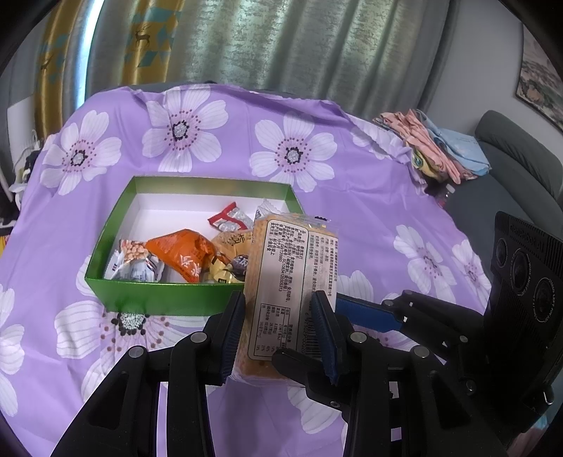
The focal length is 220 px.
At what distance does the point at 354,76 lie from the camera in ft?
2.70

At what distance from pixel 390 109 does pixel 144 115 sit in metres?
1.27

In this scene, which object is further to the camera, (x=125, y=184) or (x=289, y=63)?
(x=289, y=63)

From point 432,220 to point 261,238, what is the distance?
2.451 ft

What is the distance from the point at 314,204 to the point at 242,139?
0.799 feet

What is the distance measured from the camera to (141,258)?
0.21 metres

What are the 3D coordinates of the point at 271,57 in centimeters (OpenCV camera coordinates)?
(-3.5, -77.4, 67.2)

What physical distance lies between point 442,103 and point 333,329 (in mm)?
1613

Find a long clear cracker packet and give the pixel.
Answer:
(287, 281)

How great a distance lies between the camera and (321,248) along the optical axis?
140mm

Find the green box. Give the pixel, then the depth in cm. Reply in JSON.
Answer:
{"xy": [158, 299], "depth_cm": 19.1}

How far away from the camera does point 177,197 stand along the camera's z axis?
0.33 m

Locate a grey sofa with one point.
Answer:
[510,169]

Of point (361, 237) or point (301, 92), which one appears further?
point (301, 92)

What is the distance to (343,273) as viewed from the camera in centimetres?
33.3

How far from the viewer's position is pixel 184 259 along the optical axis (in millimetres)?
226

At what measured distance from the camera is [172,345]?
0.652 ft

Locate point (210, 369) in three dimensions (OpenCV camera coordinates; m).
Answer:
(-0.025, 0.047, 0.065)

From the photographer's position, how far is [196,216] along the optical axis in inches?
13.82

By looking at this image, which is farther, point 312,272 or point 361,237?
point 361,237

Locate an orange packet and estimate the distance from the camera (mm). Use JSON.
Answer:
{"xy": [183, 255], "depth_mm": 228}
